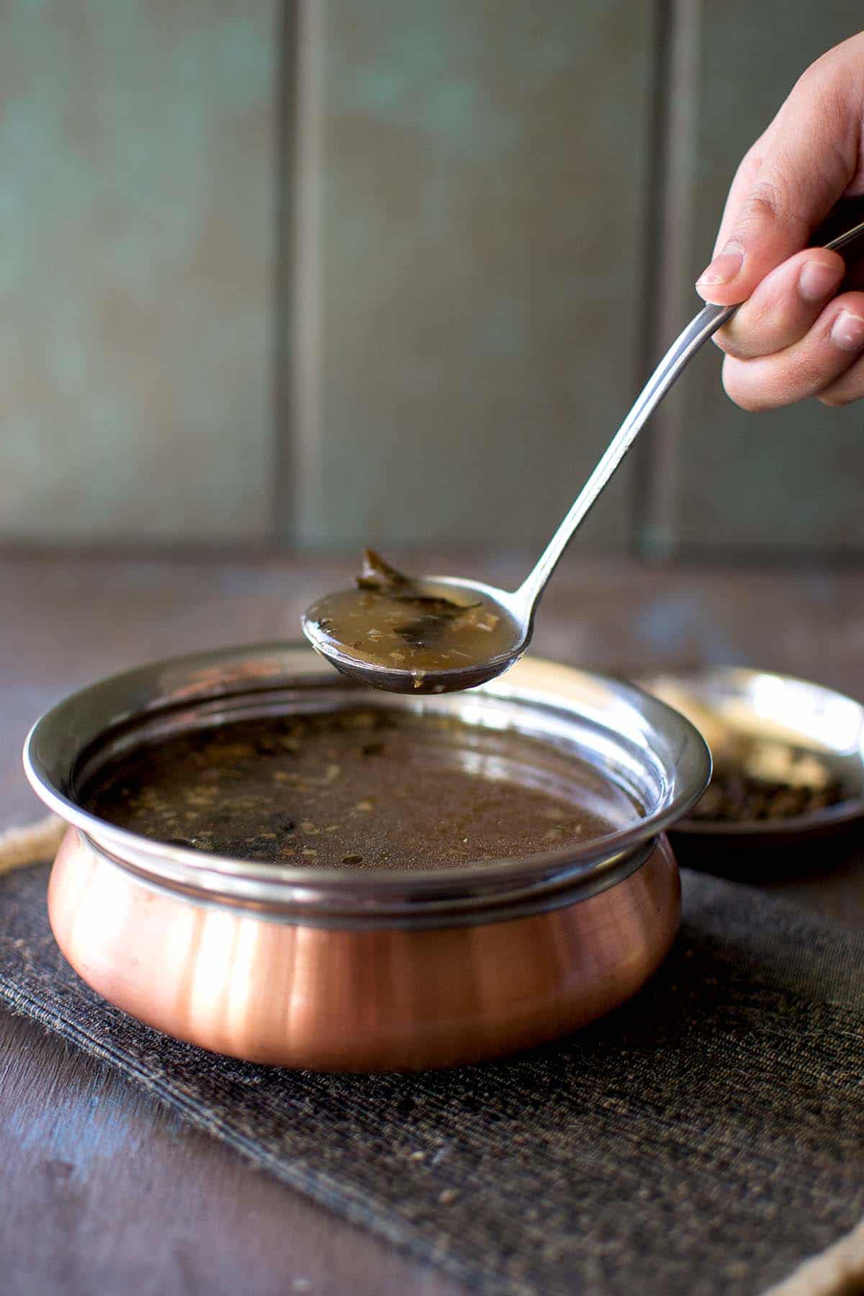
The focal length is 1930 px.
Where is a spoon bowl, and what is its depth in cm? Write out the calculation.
Position in the image: (441, 674)
Endpoints: (316, 651), (531, 628)
Size in the image = √((531 - 316)² + (651 - 628)²) = 216 px
True size ≈ 5.3 cm
Depth = focal length · true size / size in the image = 1930 · 5.3 / 216 = 47.4 cm
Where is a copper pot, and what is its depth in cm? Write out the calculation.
Position in the image: (351, 920)
Endpoints: (51, 879), (677, 889)
Size in the image = √((677 - 51)² + (889 - 879)²) = 626 px
True size ≈ 13.3 cm
Depth = focal length · true size / size in the image = 1930 · 13.3 / 626 = 41.0 cm
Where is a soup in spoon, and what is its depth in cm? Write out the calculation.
Position in the image: (411, 625)
Endpoints: (307, 615), (517, 638)
Size in the image = √((517 - 307)² + (638 - 615)²) = 211 px
True size ≈ 5.3 cm
Depth = focal length · true size / size in the image = 1930 · 5.3 / 211 = 48.5 cm
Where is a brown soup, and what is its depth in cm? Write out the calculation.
Position in the image: (361, 793)
Endpoints: (86, 790), (638, 809)
Size in the image = √((638 - 86)² + (809 - 790)²) = 552 px
True size ≈ 13.8 cm
Depth = focal length · true size / size in the image = 1930 · 13.8 / 552 = 48.2 cm
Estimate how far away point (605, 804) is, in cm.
48.2
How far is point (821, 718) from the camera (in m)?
0.622
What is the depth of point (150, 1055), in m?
0.433
